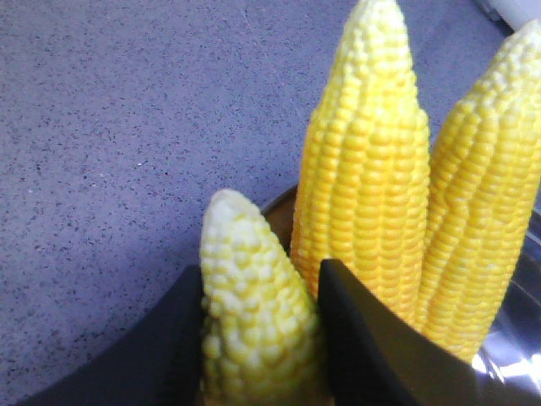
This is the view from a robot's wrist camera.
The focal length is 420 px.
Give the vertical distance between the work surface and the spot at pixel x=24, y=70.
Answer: about 0.0 centimetres
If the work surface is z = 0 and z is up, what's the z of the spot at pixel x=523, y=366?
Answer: about 7.8 centimetres
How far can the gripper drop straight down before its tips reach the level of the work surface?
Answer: about 16.0 centimetres
